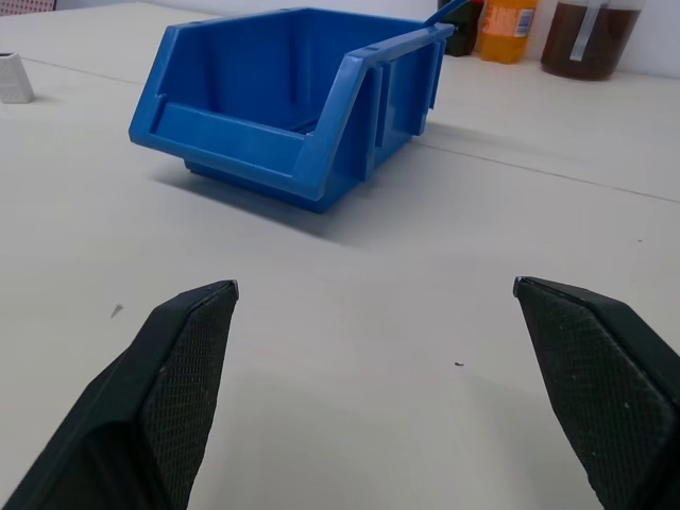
Q1. how much behind the spot at (x=190, y=340) is the spot at (x=487, y=176)
A1. 199 millimetres

Q2. how far away is the spot at (x=298, y=155) from the camera in this shot
A2. 190 millimetres

Q3. What's the distance to the spot at (x=121, y=304) from the camera position?
A3. 164 millimetres

Q4. How far into the scene is the spot at (x=383, y=68), counting from the camera?
A4. 207 millimetres

Q5. What depth would a depth sensor at the camera report for the spot at (x=267, y=454)?
A5. 102 millimetres

Q6. i need the depth for the spot at (x=391, y=242)
A6. 208 millimetres

Q7. The spot at (x=391, y=242) and the spot at (x=298, y=155): distance?
A7. 62 millimetres

